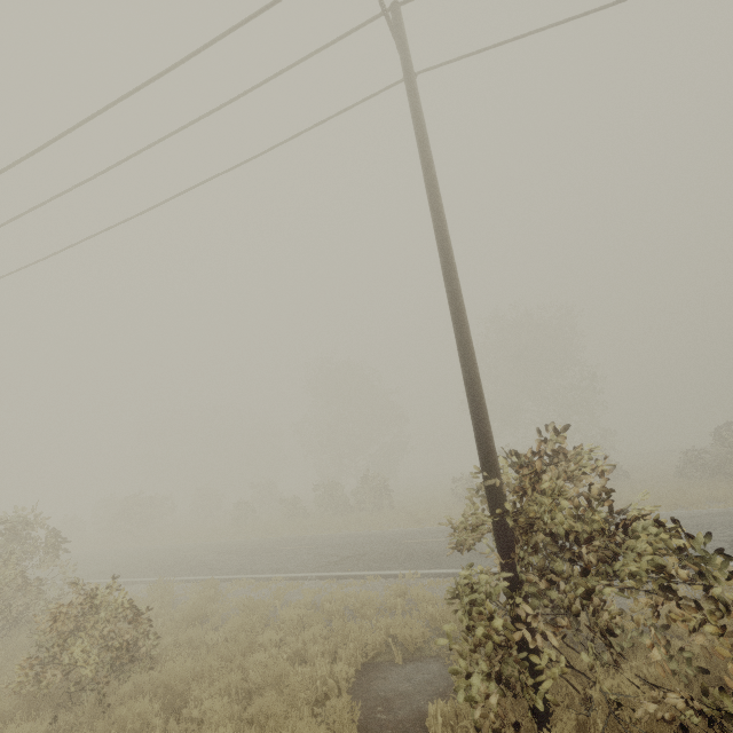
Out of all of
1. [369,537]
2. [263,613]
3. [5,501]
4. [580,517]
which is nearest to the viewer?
[580,517]

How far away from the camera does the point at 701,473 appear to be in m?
22.5

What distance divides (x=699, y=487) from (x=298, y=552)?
19571 mm

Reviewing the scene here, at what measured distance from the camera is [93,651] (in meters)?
6.09

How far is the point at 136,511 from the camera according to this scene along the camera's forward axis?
29016 millimetres

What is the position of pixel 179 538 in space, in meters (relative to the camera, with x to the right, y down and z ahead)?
(-13.35, 12.29, 26.12)

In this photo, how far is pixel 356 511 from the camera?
25.9 m

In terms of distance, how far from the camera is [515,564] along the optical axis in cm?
491

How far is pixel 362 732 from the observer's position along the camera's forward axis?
5238 millimetres

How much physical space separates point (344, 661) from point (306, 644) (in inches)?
50.2

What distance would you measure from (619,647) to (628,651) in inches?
15.3

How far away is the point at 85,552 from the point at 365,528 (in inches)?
739

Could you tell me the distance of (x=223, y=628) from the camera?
28.5ft

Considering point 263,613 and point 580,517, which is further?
point 263,613

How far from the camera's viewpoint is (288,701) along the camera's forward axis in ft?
18.3

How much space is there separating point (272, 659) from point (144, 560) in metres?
15.4

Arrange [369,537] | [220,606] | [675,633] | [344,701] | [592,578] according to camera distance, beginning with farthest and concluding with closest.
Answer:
[369,537] → [220,606] → [675,633] → [344,701] → [592,578]

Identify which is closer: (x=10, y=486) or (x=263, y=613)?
(x=263, y=613)

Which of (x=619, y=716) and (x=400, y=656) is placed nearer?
(x=619, y=716)

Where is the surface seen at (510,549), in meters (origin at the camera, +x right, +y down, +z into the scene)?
(1.94, 2.47, 4.95)
